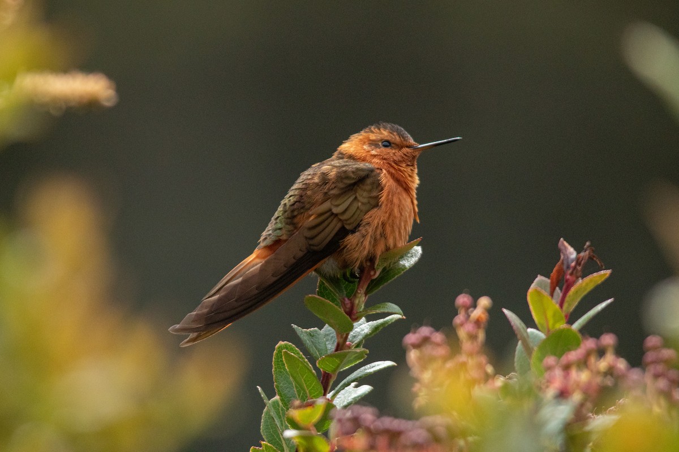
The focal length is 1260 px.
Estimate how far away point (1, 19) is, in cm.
27.4
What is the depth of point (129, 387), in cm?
26.6
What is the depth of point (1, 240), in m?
0.265
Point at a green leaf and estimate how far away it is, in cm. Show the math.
Location: (285, 377)
Endpoints: (282, 342), (289, 407)
Size in the image = sqrt((289 - 282)**2 + (407 - 342)**2) = 65 px
Physical size ~ 2.0 cm
Depth = focal length * physical size / size in the image = 1260 * 2.0 / 65 = 38.8 cm
